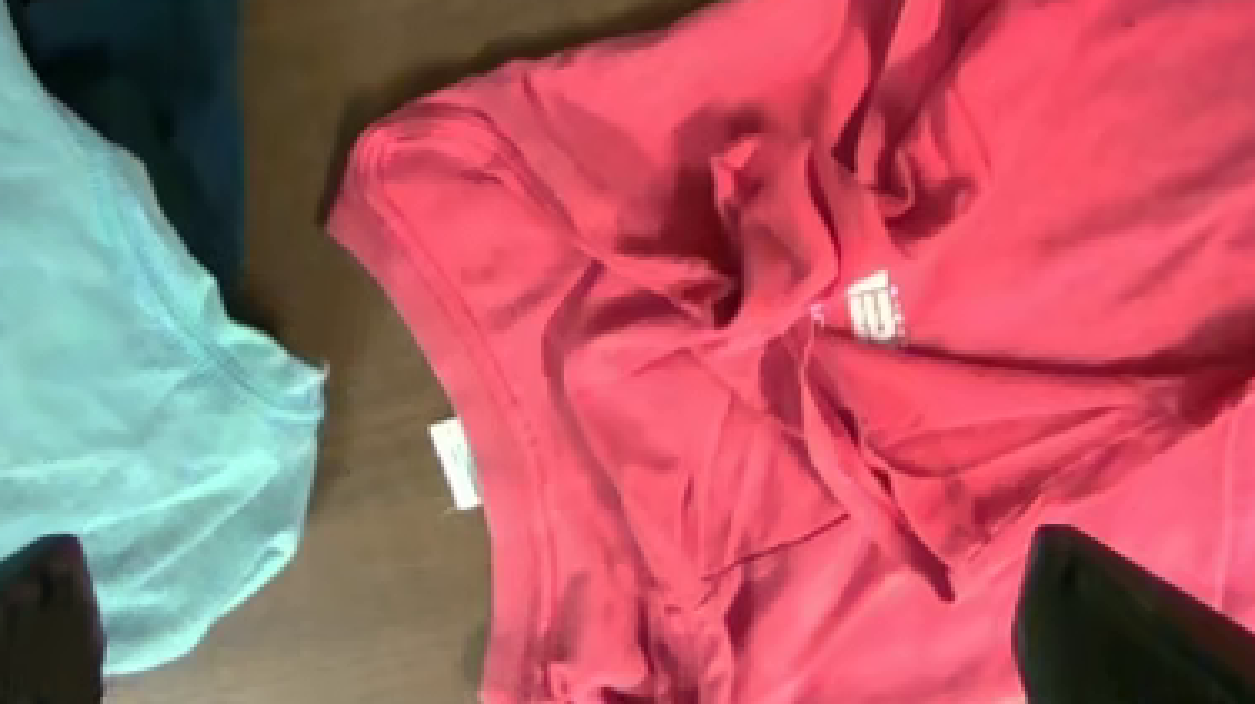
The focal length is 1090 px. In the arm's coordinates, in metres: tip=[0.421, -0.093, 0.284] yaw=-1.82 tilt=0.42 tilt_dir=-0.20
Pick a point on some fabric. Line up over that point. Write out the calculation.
Fabric: at (1086, 221)
Going straight down, the gripper lands at: (581, 270)
Offset right in the picture ≈ 0.177 m
Offset up in the picture ≈ 0.018 m
Picture right, in the arm's axes = (cos(yaw), sin(yaw)) = (cos(-1.82), sin(-1.82)) = (-0.247, -0.969)
Picture up, in the arm's axes = (-sin(yaw), cos(yaw)) = (0.969, -0.247)
Move = offset right × picture right + offset up × picture up = 0.177 × (-0.247, -0.969) + 0.018 × (0.969, -0.247) = (-0.026, -0.176) m
Target = tip + move = (0.421, -0.093) + (-0.026, -0.176) = (0.395, -0.269) m
Distance to move = √((-0.026)² + (-0.176)²) = 0.178 m
Already lined up (within 0.02 m)? 0.178 ≥ 0.02, so no
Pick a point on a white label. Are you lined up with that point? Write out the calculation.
White label: at (448, 438)
Going straight down, the gripper lands at: (581, 270)
Offset right in the picture ≈ -0.047 m
Offset up in the picture ≈ -0.063 m
Picture right, in the arm's axes = (cos(yaw), sin(yaw)) = (cos(-1.82), sin(-1.82)) = (-0.247, -0.969)
Picture up, in the arm's axes = (-sin(yaw), cos(yaw)) = (0.969, -0.247)
Move = offset right × picture right + offset up × picture up = -0.047 × (-0.247, -0.969) + (-0.063) × (0.969, -0.247) = (-0.049, 0.061) m
Target = tip + move = (0.421, -0.093) + (-0.049, 0.061) = (0.372, -0.032) m
Distance to move = √((-0.049)² + 0.061²) = 0.078 m
Lined up (within 0.02 m)? 0.078 ≥ 0.02, so no
